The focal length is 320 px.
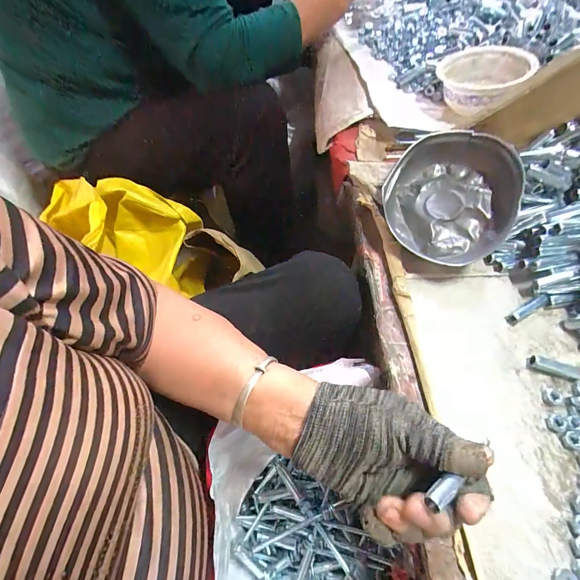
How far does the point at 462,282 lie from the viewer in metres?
0.35

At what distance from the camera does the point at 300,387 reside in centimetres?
25.0

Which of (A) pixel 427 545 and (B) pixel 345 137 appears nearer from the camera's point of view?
(A) pixel 427 545

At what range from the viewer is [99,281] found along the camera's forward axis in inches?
9.29

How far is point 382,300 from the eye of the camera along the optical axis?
0.35 meters

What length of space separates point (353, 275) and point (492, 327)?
0.26 m

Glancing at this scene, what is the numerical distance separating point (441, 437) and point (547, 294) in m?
0.22

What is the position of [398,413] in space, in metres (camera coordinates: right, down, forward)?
(0.074, 0.084, 0.217)

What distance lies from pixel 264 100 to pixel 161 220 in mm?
300

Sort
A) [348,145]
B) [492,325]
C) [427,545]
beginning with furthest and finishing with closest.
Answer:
[348,145]
[492,325]
[427,545]

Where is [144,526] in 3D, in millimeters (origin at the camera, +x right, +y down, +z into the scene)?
(-105, 170, 226)

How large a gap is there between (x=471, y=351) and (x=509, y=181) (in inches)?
7.35

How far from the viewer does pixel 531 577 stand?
0.24 m

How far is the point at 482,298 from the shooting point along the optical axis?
13.34 inches

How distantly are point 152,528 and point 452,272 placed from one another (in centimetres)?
36.2

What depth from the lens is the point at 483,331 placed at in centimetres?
32.4

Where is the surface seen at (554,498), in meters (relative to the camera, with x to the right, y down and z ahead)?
(0.213, 0.168, 0.259)

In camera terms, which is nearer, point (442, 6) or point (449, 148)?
point (449, 148)

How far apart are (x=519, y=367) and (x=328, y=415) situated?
8.32 inches

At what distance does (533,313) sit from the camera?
331 millimetres

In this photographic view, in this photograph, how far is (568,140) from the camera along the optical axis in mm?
351

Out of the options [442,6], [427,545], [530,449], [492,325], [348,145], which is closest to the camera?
[427,545]

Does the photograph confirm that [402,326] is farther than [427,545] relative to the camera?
Yes
